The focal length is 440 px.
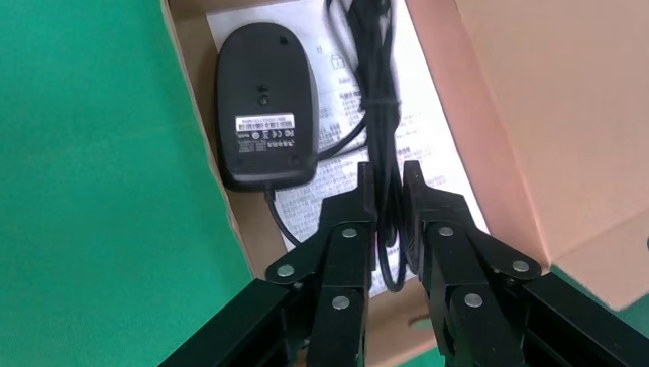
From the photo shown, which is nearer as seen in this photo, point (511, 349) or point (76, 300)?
point (511, 349)

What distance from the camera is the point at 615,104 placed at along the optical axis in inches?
12.12

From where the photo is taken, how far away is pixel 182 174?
27.5 centimetres

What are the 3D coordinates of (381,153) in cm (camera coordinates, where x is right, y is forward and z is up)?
(1.8, 14.1, 1.0)

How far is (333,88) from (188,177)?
0.114 meters

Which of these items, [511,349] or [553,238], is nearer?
[511,349]

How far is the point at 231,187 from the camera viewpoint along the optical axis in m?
0.262

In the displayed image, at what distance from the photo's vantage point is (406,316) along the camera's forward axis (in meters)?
0.289

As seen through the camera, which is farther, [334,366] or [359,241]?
[359,241]

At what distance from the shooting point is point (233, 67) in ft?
0.845

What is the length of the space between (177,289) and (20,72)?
5.89 inches

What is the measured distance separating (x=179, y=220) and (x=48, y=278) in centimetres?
7.1

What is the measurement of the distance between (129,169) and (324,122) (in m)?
0.124

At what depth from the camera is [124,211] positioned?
26.3cm

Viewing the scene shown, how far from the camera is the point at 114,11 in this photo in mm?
276

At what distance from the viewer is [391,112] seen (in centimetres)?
13.9

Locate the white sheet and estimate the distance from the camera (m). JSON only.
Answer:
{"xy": [432, 127], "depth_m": 0.328}

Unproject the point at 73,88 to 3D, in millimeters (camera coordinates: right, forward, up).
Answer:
(-144, 264, 55)
